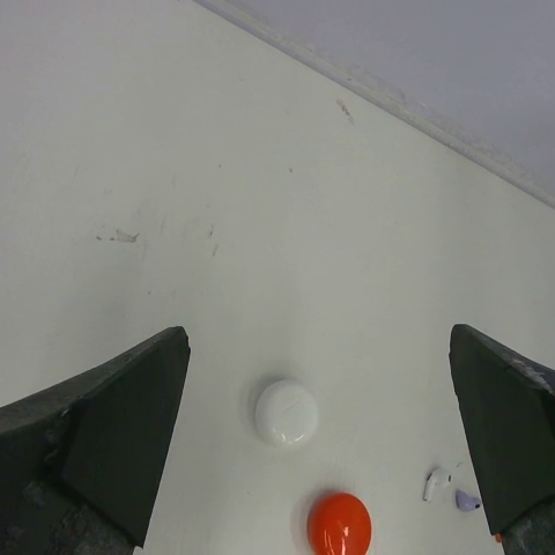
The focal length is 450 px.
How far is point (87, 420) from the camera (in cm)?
8.5
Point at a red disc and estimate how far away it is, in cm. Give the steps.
Pixel: (338, 526)
Edge pixels: (308, 523), (370, 523)
Span in the image = 370 - 308 = 62 px
Physical span: about 4.7 cm
Distance = focal length * physical span / span in the image = 450 * 4.7 / 62 = 34.1 cm
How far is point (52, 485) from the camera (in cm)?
7.4
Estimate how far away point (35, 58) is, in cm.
33.3
